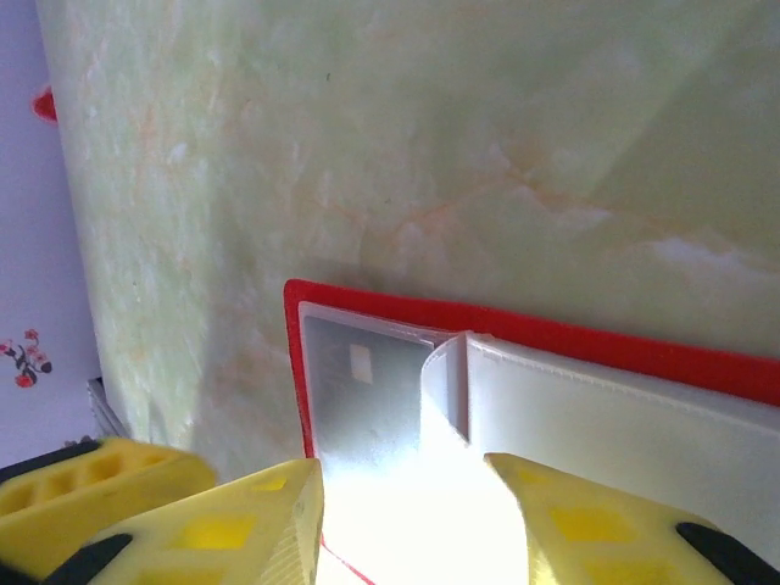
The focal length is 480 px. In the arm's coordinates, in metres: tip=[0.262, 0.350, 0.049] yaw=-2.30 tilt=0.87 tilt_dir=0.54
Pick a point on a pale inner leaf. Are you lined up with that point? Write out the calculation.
Pale inner leaf: pixel (611, 413)
Going straight down, the gripper lands at: (488, 432)
Gap right in the image: about 0.026 m
Gap up in the image: about 0.013 m
Image right, in the arm's axes = (cos(yaw), sin(yaw)) = (cos(-2.30), sin(-2.30)) = (-0.666, -0.746)
Image up, in the arm's axes = (-sin(yaw), cos(yaw)) = (0.746, -0.666)
Move = gap right * image right + gap up * image up = 0.026 * (-0.666, -0.746) + 0.013 * (0.746, -0.666) = (-0.008, -0.028) m
New position = tip + move = (0.262, 0.350) + (-0.008, -0.028) = (0.254, 0.322) m
Distance to move = sqrt((-0.008)^2 + (-0.028)^2) = 0.029 m
Lined up (within 0.02 m)? 0.029 >= 0.02, so no
